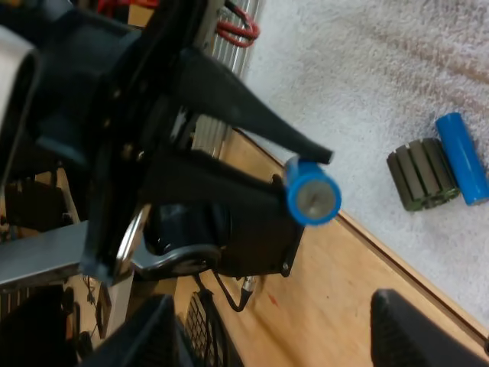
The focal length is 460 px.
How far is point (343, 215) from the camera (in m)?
0.442
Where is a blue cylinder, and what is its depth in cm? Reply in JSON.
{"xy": [313, 193], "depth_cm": 17.3}
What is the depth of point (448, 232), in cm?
34.2
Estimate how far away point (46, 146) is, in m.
0.203
